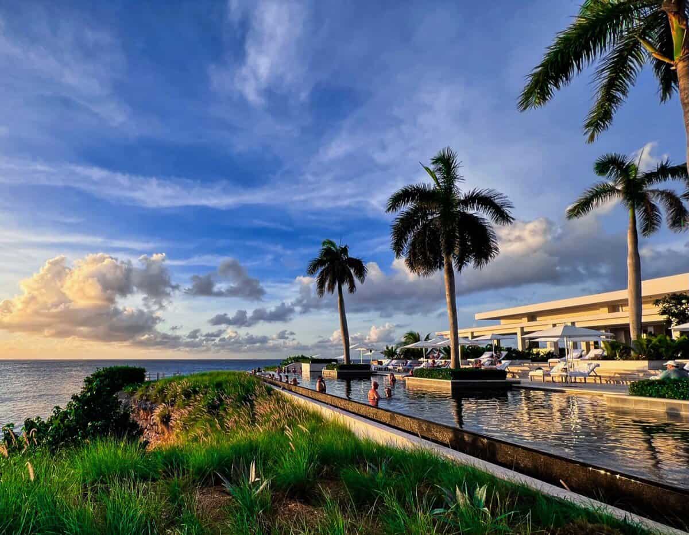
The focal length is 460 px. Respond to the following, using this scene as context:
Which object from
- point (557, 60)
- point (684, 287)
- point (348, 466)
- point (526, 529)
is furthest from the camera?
point (684, 287)

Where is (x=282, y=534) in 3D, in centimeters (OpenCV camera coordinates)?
(-42, 181, 313)

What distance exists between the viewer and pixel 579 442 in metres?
8.17

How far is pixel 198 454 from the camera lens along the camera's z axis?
5.26 metres

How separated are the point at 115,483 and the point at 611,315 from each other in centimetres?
4400

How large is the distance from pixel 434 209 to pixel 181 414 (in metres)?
14.7

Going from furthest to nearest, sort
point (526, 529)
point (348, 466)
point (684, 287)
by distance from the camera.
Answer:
point (684, 287)
point (348, 466)
point (526, 529)

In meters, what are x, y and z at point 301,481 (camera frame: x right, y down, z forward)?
(-0.42, 2.05, 4.43)

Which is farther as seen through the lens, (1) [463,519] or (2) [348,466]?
(2) [348,466]

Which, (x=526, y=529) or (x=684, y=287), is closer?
(x=526, y=529)

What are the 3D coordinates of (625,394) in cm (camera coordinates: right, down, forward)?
(841, 380, 1382)

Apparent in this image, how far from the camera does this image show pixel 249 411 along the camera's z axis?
11625mm

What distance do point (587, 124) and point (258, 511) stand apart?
589 inches

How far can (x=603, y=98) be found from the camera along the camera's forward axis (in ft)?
45.4

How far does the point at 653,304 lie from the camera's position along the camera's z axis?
39.4 m

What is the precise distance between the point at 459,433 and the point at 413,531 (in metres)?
4.11

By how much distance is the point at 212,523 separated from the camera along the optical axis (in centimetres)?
352

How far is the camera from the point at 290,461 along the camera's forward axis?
15.5 feet

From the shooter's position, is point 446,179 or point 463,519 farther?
point 446,179

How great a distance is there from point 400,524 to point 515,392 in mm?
16703

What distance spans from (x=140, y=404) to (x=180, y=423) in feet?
37.7

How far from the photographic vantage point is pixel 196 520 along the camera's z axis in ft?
11.0

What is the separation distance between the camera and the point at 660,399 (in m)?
12.4
